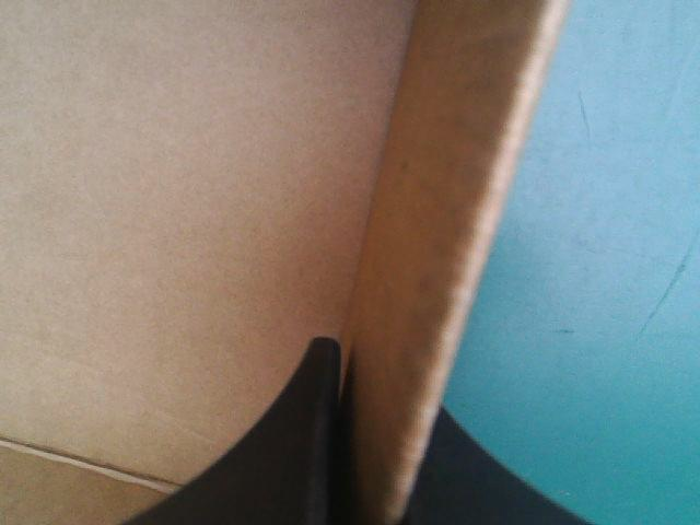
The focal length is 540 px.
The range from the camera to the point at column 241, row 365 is 0.175 meters.
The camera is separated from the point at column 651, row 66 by 0.144 meters.
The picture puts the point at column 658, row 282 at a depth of 0.157 meters.
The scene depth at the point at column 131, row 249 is 0.165 meters.
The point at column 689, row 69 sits 0.144 meters from the camera.
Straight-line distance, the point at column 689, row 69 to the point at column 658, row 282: 0.059 meters.
